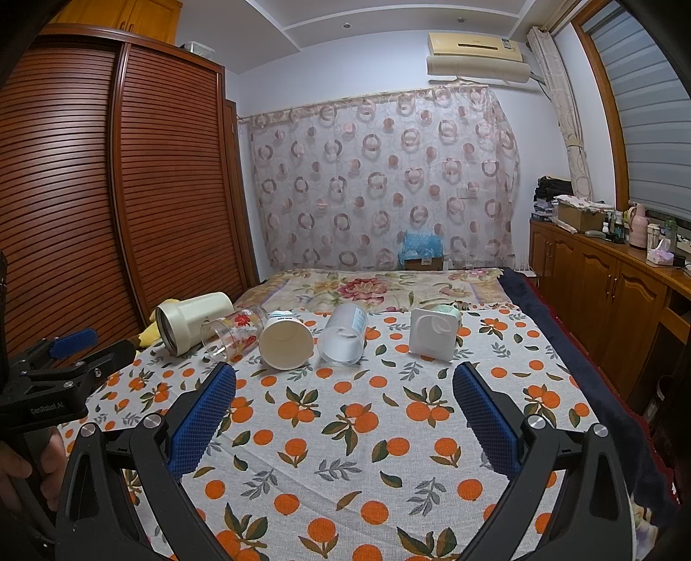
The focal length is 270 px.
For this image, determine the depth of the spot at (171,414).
Roughly 6.8 centimetres
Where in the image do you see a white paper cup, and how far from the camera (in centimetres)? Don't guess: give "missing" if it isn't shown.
(285,341), 32.9 centimetres
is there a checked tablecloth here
No
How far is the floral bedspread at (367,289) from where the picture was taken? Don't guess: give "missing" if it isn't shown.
Roughly 134.3 centimetres
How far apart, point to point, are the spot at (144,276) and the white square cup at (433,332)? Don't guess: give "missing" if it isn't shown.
Roughly 101.3 centimetres
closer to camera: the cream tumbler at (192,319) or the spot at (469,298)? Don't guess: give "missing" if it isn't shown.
The cream tumbler at (192,319)
